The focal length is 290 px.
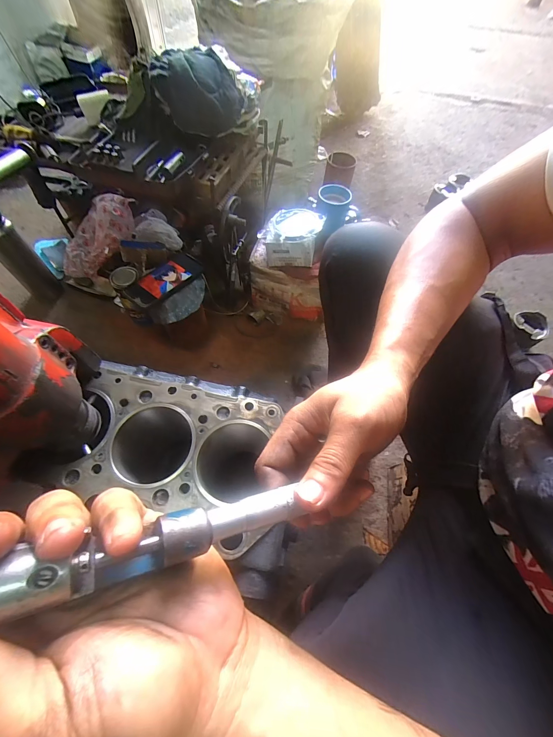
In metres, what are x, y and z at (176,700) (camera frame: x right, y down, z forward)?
(-0.036, 0.119, 0.104)

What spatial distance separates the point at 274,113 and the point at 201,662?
116.1cm

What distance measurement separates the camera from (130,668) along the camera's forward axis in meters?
0.10

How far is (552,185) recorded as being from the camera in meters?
0.22

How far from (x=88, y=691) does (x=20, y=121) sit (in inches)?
34.64

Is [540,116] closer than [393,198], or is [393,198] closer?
[393,198]

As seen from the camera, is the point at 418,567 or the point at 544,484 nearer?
the point at 544,484

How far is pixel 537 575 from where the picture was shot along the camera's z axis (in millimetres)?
248

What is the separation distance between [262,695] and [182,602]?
0.05 metres

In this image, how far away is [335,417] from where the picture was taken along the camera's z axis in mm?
183

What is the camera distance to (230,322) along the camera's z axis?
0.81 m

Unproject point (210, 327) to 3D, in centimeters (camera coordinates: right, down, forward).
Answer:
(-18.1, -11.3, 79.8)

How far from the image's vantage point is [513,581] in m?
0.27

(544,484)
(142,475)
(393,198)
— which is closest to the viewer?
(544,484)

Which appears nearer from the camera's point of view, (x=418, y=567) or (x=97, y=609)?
(x=97, y=609)

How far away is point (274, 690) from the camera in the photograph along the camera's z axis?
13.3cm

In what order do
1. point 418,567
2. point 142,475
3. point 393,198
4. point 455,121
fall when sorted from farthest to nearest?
point 455,121
point 393,198
point 142,475
point 418,567

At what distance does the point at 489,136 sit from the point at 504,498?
1945 mm

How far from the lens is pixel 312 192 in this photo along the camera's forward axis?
3.606ft

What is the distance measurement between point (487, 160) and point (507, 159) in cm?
149.4

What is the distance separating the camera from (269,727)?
12.2cm

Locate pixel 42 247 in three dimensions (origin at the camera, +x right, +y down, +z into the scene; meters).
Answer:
(-0.739, -0.381, 0.915)

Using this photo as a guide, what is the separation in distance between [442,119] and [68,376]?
203.7cm
